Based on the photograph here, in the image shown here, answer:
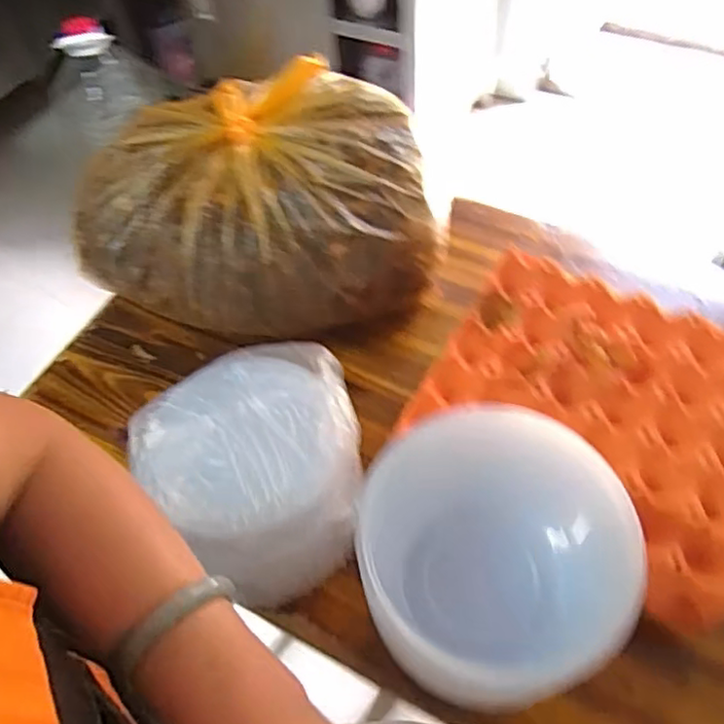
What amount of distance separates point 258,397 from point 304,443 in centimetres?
6.5

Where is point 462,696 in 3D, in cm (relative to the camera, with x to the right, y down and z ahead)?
(6.6, 22.0, 41.9)

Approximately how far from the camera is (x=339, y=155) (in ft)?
2.144

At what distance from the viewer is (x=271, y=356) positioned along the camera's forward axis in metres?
0.578

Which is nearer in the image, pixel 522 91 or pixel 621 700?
pixel 621 700

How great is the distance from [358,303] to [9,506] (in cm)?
41.6

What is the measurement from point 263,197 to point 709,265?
218.0 cm

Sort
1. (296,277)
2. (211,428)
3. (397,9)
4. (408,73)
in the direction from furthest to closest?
(408,73) > (397,9) > (296,277) > (211,428)

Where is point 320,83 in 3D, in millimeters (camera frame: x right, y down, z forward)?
(-46, -310, 706)

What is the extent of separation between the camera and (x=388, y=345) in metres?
0.719

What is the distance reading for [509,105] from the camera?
6.784 ft

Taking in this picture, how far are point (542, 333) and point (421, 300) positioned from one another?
14.5 centimetres

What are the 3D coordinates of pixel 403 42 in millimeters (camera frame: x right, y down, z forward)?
(98, -757, 1506)

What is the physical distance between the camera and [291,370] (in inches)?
22.25

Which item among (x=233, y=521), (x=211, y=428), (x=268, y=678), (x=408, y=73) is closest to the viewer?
(x=268, y=678)

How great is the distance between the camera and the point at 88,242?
2.257 ft

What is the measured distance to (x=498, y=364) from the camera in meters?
0.601

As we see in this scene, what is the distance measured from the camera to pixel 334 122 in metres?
0.665

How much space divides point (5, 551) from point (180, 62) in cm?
193.3

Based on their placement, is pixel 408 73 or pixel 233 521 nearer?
pixel 233 521

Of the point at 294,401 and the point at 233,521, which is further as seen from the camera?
the point at 294,401

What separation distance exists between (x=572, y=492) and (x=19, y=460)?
1.091 ft

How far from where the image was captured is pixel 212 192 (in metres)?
0.653
